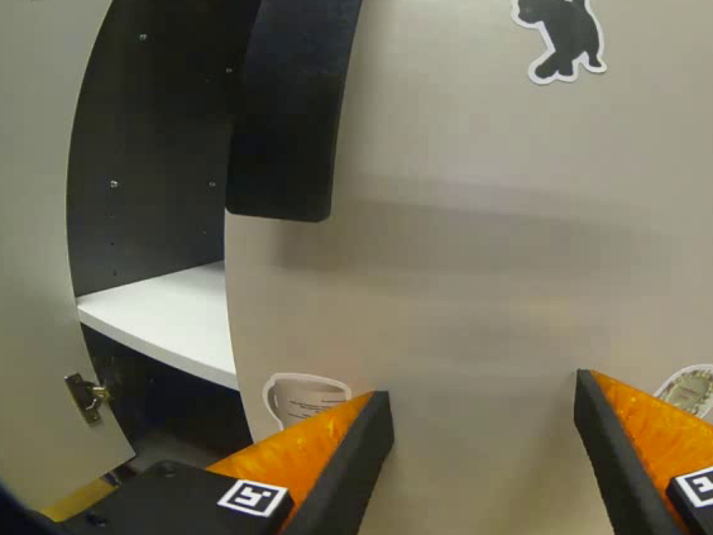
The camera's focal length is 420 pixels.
Estimate the distance that separates pixel <563, 449> and pixel <421, 206>. Reply in plain English. -> The real-world distance between pixel <563, 449> and pixel <421, 206> is approximately 5.4 inches.
what is distance of pixel <457, 253> to the camera
Reply in plain English. -> The photo places pixel <457, 253> at a depth of 5.3 inches.
Give the depth of pixel <563, 449> relative to the camera. Reply in plain English. -> The distance from the camera to pixel <563, 449> comes out to 5.8 inches.
